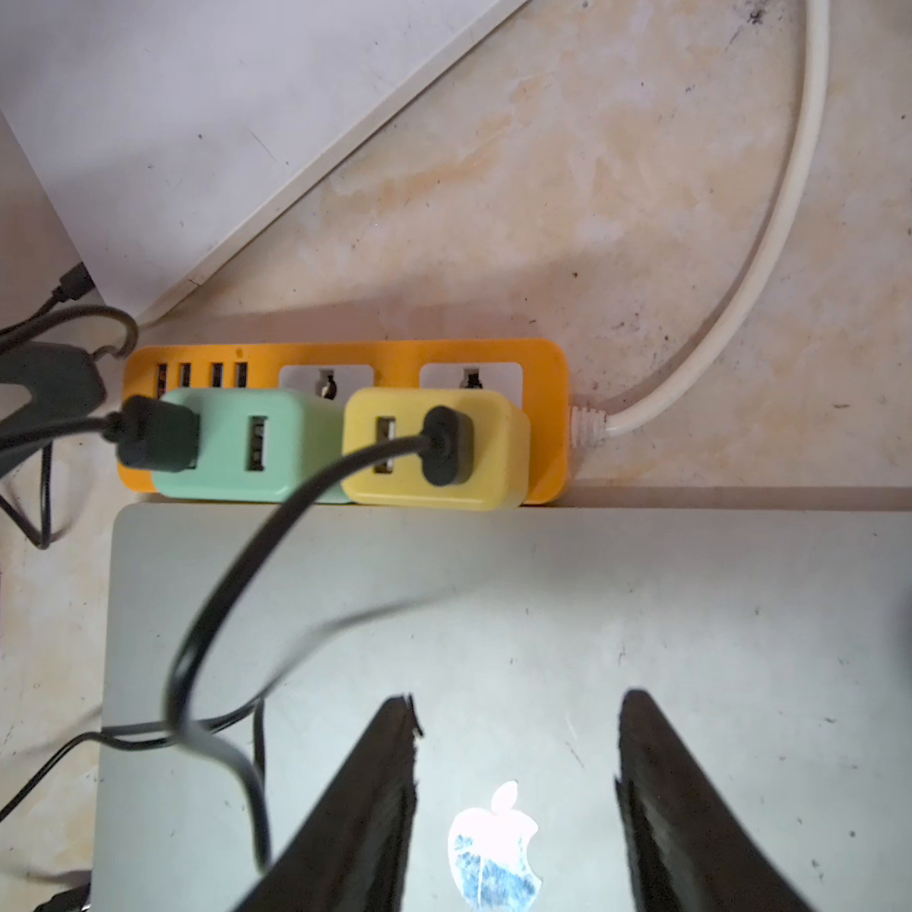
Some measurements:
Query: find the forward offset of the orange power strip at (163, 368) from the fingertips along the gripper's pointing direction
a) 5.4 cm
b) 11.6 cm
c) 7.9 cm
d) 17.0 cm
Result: b
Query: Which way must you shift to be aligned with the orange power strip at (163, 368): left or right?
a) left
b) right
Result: a
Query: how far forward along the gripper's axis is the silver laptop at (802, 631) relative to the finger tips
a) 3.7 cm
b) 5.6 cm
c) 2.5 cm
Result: b
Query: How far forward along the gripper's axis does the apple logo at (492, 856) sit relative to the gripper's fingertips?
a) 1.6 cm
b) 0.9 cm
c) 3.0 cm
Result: c
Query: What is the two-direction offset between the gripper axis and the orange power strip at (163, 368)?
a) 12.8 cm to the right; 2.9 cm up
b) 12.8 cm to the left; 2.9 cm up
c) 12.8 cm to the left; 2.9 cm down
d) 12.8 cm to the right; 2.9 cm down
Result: b
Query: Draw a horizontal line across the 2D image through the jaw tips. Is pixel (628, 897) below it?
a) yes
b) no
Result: a
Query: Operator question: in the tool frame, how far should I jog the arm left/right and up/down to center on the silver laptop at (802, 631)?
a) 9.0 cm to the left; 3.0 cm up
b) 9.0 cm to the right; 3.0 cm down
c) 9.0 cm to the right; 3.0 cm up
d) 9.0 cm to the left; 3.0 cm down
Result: b
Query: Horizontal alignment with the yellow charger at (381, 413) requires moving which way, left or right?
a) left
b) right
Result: a
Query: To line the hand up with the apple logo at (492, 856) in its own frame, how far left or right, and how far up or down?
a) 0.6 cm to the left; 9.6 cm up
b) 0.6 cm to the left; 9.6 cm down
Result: b
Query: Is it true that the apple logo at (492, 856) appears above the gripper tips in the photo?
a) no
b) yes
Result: a
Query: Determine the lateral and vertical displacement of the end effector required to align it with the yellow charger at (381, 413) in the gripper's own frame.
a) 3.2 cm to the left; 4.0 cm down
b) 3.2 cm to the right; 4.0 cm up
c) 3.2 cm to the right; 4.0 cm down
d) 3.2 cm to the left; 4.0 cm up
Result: d
